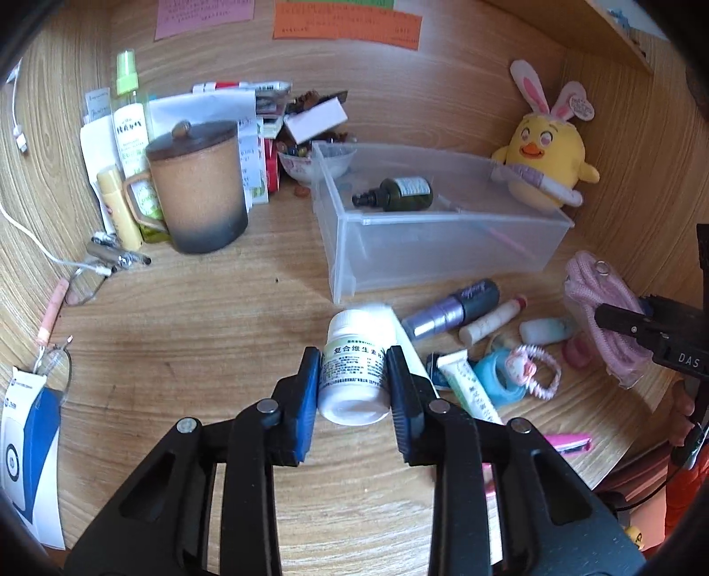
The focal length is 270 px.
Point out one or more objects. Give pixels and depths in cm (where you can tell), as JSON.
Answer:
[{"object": "brown lidded mug", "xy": [194, 186], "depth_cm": 18.4}, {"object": "white pill bottle", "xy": [361, 328], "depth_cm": 11.7}, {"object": "white cable", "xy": [38, 247]}, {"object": "clear plastic bin", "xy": [443, 262]}, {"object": "lip balm", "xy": [492, 319], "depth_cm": 19.5}, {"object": "white tube", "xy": [465, 385], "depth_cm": 15.0}]

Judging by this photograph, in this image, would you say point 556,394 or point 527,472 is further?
point 556,394

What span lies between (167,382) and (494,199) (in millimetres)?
424

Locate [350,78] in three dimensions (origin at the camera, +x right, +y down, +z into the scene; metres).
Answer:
(-0.006, -0.299, 0.307)

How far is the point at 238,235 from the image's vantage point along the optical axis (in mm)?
251

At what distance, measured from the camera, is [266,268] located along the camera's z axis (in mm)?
232

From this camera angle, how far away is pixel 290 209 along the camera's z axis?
1.000ft

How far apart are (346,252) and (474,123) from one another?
39.8 centimetres

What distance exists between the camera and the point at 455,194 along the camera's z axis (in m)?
0.347

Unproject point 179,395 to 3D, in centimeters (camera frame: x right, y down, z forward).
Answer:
(-11.6, 7.2, 14.2)

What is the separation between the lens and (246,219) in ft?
0.869

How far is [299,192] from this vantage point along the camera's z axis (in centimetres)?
32.4

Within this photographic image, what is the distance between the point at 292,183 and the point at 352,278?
22.2 cm

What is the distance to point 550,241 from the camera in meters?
0.230

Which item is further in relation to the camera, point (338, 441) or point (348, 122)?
point (348, 122)

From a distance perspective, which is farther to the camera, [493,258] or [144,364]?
[493,258]

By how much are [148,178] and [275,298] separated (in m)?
0.178

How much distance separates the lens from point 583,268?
0.159 meters
